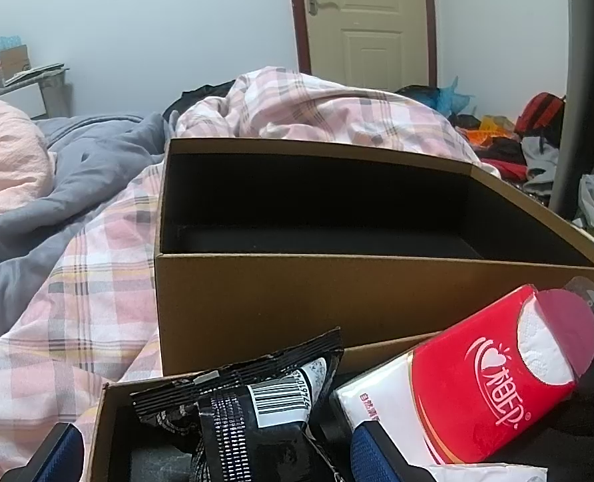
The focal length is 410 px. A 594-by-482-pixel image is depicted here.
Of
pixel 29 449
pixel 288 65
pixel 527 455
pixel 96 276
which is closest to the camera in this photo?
pixel 527 455

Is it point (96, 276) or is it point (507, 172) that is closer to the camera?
point (96, 276)

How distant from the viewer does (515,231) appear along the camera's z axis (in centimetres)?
35.2

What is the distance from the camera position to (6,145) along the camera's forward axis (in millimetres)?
437

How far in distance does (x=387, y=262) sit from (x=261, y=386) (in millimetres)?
73

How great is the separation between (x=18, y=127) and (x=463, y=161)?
558 mm

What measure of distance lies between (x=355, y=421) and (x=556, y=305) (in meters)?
0.10

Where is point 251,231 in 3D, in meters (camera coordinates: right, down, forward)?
(-0.041, -0.009, 0.370)

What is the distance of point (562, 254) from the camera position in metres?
0.29

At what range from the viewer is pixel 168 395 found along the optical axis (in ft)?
0.42

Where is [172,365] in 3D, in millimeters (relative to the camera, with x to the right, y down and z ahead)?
(-53, 53, 163)

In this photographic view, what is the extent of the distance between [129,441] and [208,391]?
0.195ft

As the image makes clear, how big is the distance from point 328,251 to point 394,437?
232 millimetres

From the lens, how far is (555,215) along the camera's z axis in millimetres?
302

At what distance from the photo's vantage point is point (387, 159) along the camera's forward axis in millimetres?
385

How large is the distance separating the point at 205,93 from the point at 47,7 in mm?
1283

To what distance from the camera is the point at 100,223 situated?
0.39 metres

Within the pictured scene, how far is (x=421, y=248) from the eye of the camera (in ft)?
1.22

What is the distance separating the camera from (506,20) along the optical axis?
1.66m

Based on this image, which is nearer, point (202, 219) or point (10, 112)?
point (202, 219)

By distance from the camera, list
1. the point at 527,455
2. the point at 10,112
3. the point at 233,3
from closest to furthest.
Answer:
the point at 527,455, the point at 10,112, the point at 233,3

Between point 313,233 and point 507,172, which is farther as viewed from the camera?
point 507,172

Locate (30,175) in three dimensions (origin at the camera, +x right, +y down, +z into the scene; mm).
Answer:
(-331, -99, 440)
